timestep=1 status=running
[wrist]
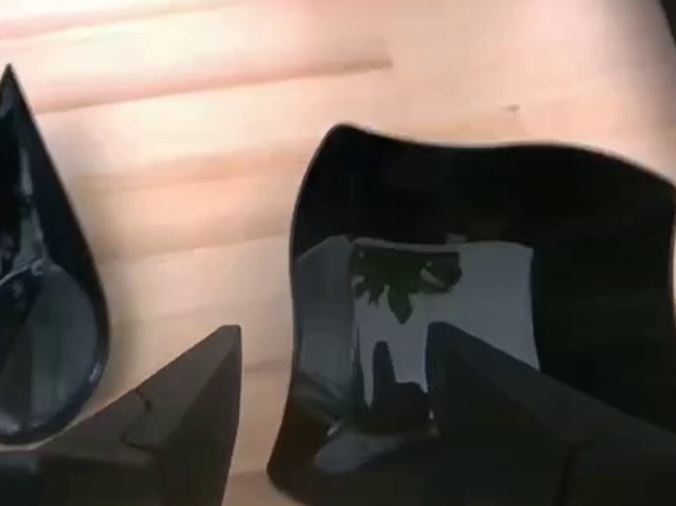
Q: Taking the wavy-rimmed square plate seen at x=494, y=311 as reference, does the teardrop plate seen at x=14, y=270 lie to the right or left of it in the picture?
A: left
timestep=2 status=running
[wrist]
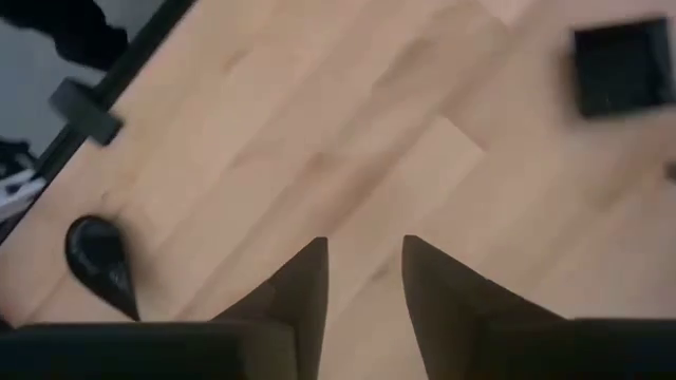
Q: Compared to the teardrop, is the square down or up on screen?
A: up
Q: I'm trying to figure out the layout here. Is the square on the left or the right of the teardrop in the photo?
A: right
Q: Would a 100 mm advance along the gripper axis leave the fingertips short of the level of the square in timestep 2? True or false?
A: true
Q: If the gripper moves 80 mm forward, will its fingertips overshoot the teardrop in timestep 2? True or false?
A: false
